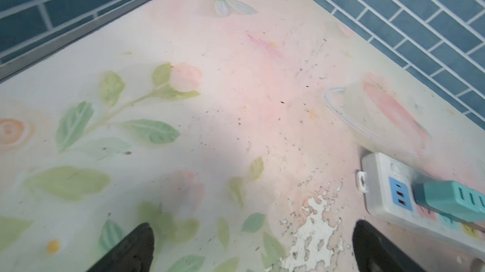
Operator: Distance the end effector must still advance to draw even with the power strip?
Robot: 145 millimeters
Operator: What's the along-axis gap between the gripper tips and the blue socket block at x=445, y=197?
Robot: 113 millimeters
Operator: Please report the left/right offset of the power strip from the gripper.
Robot: right: 185 millimeters
Operator: Looking at the gripper, is the blue socket block at x=445, y=197 off to its left or its right?
Robot: right
